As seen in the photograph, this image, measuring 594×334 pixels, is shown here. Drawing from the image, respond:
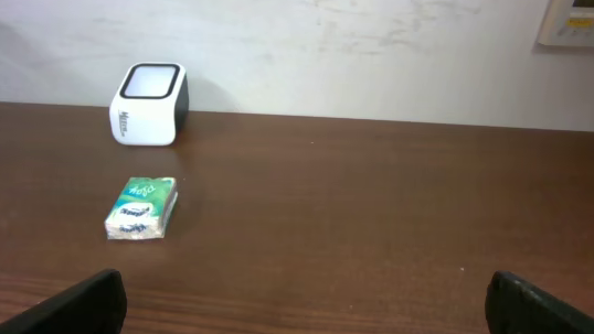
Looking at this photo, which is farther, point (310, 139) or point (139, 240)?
point (310, 139)

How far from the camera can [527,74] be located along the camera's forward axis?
22.29 inches

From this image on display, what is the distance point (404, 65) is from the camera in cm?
57.4

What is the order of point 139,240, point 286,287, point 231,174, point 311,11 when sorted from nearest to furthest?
point 286,287
point 139,240
point 231,174
point 311,11

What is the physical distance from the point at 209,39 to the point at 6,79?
15.04 inches

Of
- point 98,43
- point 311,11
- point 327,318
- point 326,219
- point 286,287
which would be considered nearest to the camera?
point 327,318

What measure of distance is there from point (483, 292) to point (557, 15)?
0.44m

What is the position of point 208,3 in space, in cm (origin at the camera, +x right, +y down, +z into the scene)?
(-13.7, -25.3, 54.8)

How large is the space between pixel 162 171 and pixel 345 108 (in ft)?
1.05

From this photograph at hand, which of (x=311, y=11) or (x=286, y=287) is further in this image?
(x=311, y=11)

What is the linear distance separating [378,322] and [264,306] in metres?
0.09

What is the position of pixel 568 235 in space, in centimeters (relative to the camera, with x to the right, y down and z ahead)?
(29.0, 7.3, 37.7)

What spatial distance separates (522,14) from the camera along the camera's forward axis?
1.710ft

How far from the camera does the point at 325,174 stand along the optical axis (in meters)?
0.47

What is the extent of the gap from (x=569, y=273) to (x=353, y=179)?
0.24m

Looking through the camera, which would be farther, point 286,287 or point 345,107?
point 345,107

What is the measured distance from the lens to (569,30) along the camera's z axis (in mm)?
517

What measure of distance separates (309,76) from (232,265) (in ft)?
1.21

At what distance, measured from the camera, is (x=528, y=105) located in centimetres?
59.4

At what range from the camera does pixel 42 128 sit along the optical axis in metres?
0.56

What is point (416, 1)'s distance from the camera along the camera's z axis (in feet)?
1.72

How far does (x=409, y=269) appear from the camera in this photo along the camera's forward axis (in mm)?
329

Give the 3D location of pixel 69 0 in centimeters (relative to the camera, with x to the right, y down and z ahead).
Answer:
(-35.9, -26.3, 55.8)
